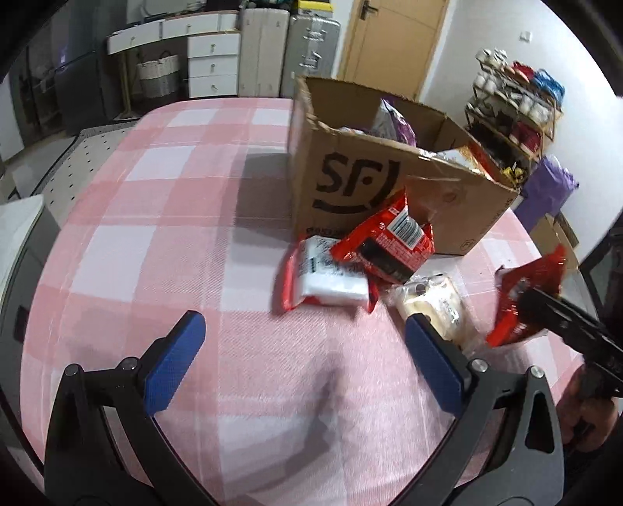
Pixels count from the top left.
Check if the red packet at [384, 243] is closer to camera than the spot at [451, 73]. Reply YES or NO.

YES

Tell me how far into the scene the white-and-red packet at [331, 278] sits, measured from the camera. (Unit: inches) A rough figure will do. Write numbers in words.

six inches

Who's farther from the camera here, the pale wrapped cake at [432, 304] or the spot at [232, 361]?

the pale wrapped cake at [432, 304]

